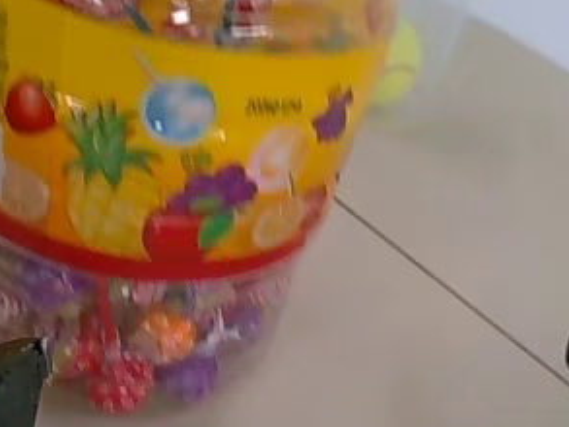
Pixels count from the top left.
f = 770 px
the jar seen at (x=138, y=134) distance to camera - 162 mm
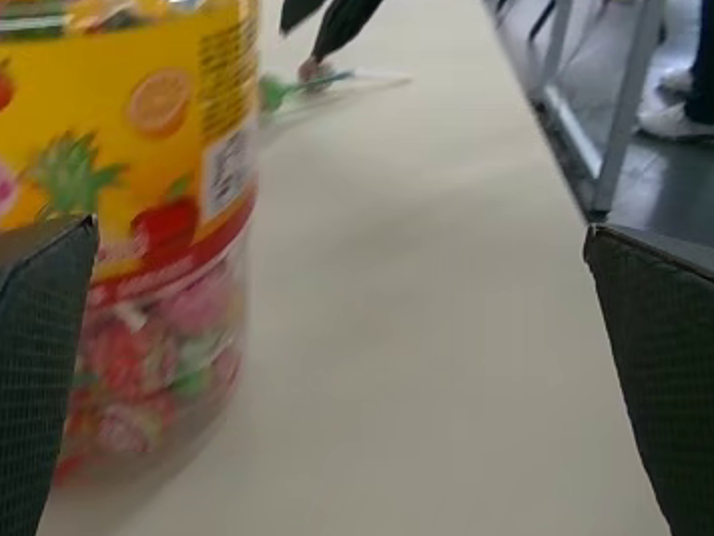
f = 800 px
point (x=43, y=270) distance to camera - 79 mm
